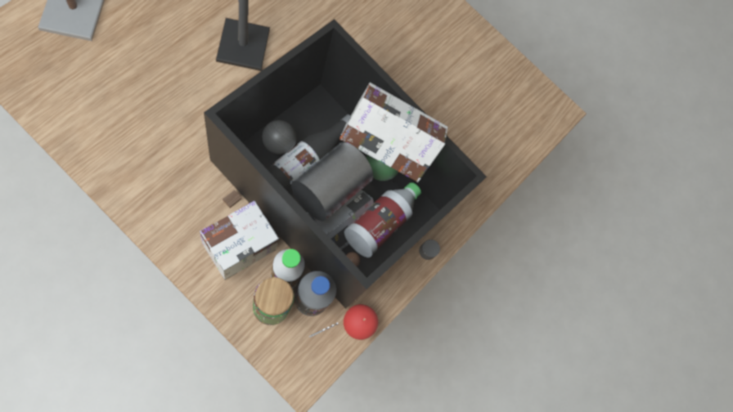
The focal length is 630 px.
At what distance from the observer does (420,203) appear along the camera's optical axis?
1.32 m

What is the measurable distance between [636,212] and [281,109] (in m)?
1.42

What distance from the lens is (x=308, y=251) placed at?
1142 millimetres

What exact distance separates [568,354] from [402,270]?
96.0 centimetres

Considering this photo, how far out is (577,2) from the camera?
2.40m

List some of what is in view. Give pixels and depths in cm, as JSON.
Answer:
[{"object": "block", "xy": [231, 199], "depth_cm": 123.7}, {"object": "bottle", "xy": [381, 220], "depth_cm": 116.3}, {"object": "box", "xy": [239, 239], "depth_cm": 113.0}]

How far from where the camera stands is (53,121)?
48.37 inches

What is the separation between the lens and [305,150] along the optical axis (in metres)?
1.24

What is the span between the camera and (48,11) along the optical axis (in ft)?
4.19

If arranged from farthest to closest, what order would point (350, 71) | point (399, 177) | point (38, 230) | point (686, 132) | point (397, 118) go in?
1. point (686, 132)
2. point (38, 230)
3. point (399, 177)
4. point (350, 71)
5. point (397, 118)

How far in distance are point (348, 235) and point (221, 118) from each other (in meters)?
0.31

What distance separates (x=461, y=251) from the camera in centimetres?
201.0

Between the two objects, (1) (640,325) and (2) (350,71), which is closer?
(2) (350,71)

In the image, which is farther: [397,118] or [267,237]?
[267,237]

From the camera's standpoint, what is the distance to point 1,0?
6.484ft

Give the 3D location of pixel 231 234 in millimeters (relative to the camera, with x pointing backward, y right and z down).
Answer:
(-1131, -241, 50)

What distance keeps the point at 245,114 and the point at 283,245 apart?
0.26 metres

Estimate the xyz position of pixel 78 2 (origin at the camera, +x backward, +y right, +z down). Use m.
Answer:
(-1.296, -0.588, -0.415)
